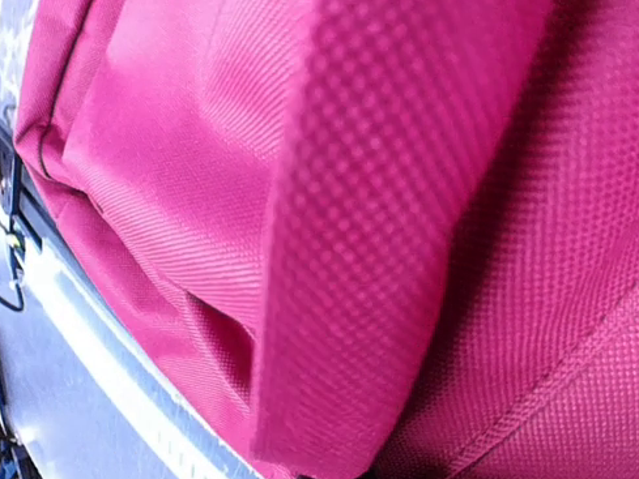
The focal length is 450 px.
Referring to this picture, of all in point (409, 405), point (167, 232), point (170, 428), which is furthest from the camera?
point (170, 428)

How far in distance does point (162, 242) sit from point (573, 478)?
11.2cm

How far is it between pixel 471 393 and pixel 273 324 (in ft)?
0.131

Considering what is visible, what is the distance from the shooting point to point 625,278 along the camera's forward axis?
0.061m

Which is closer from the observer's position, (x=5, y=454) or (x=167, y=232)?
(x=167, y=232)

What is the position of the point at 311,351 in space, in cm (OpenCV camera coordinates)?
(-0.1, 1.7, 6.5)

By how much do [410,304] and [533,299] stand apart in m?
0.022

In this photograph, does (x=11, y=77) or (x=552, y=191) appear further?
(x=11, y=77)

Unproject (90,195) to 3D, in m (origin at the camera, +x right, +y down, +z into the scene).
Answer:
(-0.082, -0.016, 0.145)

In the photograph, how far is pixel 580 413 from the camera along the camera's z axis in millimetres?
65

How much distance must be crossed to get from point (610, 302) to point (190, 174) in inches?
3.90

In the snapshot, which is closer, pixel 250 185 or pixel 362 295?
pixel 362 295

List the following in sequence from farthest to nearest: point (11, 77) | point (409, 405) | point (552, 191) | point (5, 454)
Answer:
point (5, 454) > point (11, 77) > point (409, 405) > point (552, 191)

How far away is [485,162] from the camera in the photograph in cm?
6.0

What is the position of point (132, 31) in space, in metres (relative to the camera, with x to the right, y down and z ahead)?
(-0.066, -0.072, 0.136)

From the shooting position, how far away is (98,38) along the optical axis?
155 mm

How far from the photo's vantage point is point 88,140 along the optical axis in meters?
0.145

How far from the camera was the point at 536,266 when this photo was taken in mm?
64

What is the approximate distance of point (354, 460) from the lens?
76 millimetres

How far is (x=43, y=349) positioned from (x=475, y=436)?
42.3 centimetres

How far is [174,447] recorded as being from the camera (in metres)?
0.230

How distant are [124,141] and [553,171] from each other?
0.405 ft

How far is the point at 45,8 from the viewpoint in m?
0.155
